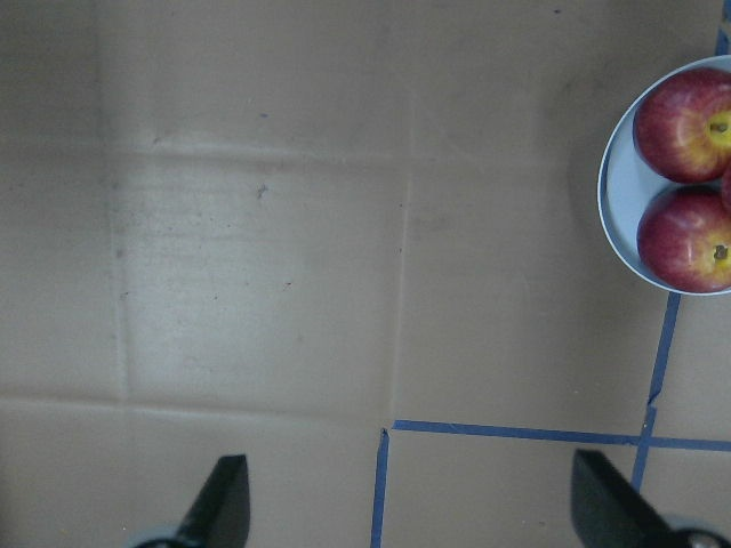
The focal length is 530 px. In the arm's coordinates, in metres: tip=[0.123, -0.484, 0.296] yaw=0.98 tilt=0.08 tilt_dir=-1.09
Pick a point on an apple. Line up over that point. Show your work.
Apple: pixel (683, 117)
Where the gripper would land: (398, 281)
Offset right in the picture ≈ 0.188 m
Offset up in the picture ≈ 0.121 m
Picture right, in the arm's axes = (cos(yaw), sin(yaw)) = (cos(0.98), sin(0.98)) = (0.557, 0.830)
Picture up, in the arm's axes = (-sin(yaw), cos(yaw)) = (-0.830, 0.557)
Move = offset right × picture right + offset up × picture up = 0.188 × (0.557, 0.830) + 0.121 × (-0.830, 0.557) = (0.004, 0.223) m
New position = tip + move = (0.123, -0.484) + (0.004, 0.223) = (0.127, -0.261) m
Length of the move = √(0.004² + 0.223²) = 0.223 m
Lined up before the move (within 0.02 m)? 0.223 ≥ 0.02, so no
